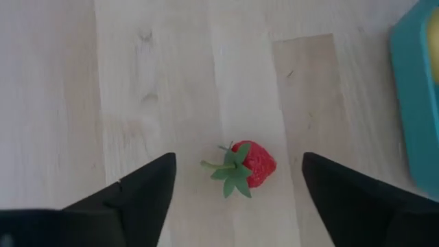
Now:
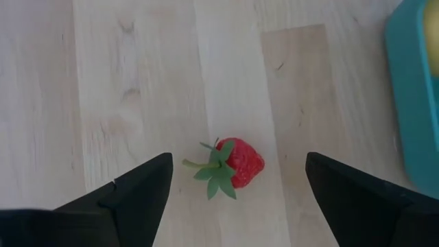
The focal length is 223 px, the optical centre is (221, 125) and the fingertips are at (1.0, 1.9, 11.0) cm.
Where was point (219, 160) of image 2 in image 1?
[234, 161]
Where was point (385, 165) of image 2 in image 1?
[390, 170]
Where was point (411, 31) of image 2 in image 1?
[414, 43]
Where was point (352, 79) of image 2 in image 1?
[358, 87]
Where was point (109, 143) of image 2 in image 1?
[128, 144]
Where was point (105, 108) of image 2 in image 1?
[126, 111]
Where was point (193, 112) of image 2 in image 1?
[207, 116]
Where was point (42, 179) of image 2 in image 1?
[66, 178]
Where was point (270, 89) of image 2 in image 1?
[281, 95]
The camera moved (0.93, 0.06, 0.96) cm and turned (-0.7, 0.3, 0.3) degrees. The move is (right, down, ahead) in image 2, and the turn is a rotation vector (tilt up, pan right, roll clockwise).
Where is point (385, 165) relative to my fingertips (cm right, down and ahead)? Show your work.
Same point in image 1: (390, 170)
Lens distortion: small
With the camera's turn undone = (390, 170) rotated by (0.7, -0.3, -0.3) degrees = (388, 166)
Parallax in x = 388 - 385 = 3 px, too small to triangulate
Depth by eye: about 15.1 cm
Right of the camera = (x - centre x) * depth / focal length = (385 - 221) * 15.1 / 223 = 11.1 cm
Down from the camera = (y - centre y) * depth / focal length = (165 - 125) * 15.1 / 223 = 2.7 cm
From the fingertips = (right, down, depth) - fingertips = (11.1, 2.7, 15.1) - (1.0, 1.9, 11.0) = (10.1, 0.8, 4.1) cm
Between the fingers? no
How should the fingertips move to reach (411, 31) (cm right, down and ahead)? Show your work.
Same point in image 1: (414, 43)
Lens distortion: small
With the camera's turn undone = (414, 43) rotated by (0.7, -0.3, -0.3) degrees = (412, 39)
Parallax in y = 39 - 31 = 8 px, too small to triangulate
Depth by eye: about 12.7 cm
Right of the camera: about 11.0 cm
Down from the camera: about -5.4 cm
From the fingertips = (right, down, depth) - fingertips = (11.0, -5.4, 12.7) - (1.0, 1.9, 11.0) = (10.0, -7.3, 1.7) cm
Between the fingers? no
